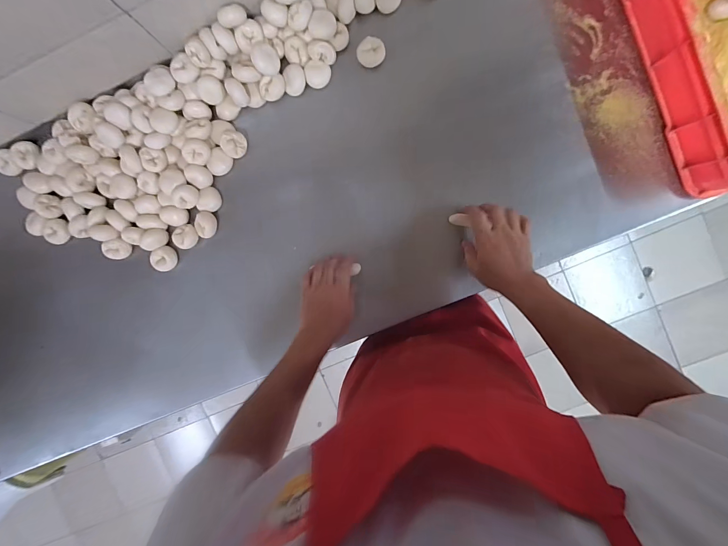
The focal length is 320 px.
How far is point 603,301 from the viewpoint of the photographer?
1.414 metres

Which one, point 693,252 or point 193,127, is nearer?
point 193,127

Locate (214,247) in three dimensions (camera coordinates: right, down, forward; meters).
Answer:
(-0.301, -0.051, 0.638)

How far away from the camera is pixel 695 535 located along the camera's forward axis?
16.2 centimetres

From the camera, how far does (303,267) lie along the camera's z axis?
64.4cm

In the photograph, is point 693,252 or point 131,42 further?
point 693,252

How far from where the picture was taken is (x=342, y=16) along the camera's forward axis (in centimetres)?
55.3

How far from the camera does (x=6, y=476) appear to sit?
731mm

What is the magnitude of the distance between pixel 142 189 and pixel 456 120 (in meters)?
0.600

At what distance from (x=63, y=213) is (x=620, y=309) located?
6.351 feet

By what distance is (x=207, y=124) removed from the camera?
0.575m

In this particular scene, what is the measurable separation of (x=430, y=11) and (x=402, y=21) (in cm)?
5.1

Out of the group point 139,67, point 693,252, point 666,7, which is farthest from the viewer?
point 693,252

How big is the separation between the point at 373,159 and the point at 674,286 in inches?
62.62

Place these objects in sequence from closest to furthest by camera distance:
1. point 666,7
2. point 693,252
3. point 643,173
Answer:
point 666,7 → point 643,173 → point 693,252

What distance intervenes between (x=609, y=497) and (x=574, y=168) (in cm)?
54.6

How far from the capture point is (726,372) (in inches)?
55.26

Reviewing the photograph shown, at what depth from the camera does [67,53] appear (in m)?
0.568

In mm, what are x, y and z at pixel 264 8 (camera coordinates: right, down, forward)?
(-168, -447, 536)

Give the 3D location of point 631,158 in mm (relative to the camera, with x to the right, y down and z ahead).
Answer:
(474, -202, 561)

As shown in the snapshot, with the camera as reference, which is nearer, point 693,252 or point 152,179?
point 152,179

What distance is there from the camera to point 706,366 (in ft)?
4.686

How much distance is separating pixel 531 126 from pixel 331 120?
358 mm
